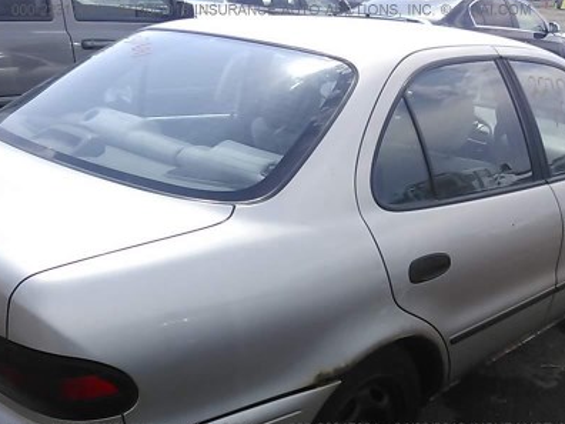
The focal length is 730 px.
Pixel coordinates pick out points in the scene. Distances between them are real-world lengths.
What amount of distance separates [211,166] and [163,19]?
4365 millimetres

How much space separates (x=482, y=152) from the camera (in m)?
2.78

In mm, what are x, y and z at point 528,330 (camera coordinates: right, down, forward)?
(1028, 495, 3043)

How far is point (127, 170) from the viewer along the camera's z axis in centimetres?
224

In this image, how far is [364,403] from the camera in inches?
91.3

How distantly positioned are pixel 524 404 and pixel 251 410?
180 cm

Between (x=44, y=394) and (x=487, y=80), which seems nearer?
(x=44, y=394)

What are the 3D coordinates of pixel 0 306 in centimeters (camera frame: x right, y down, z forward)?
(-64, 21, 164)

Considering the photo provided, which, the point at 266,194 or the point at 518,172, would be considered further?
the point at 518,172

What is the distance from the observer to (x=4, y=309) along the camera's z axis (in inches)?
64.3

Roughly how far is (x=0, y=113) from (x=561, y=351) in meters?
2.87

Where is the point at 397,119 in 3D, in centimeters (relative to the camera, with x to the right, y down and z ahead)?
(38, -30, 243)

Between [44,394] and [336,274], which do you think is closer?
[44,394]

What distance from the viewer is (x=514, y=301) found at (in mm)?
2805

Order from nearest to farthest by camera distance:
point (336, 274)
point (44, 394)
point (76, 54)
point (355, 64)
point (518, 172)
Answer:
point (44, 394)
point (336, 274)
point (355, 64)
point (518, 172)
point (76, 54)

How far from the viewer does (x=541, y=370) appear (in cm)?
352

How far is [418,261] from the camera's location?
2.29 metres

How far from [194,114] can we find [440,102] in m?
0.87

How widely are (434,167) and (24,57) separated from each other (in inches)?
145

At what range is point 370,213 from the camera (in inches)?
87.0

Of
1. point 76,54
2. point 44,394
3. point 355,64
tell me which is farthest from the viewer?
point 76,54

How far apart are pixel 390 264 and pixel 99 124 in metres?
1.11

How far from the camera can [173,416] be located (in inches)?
68.3
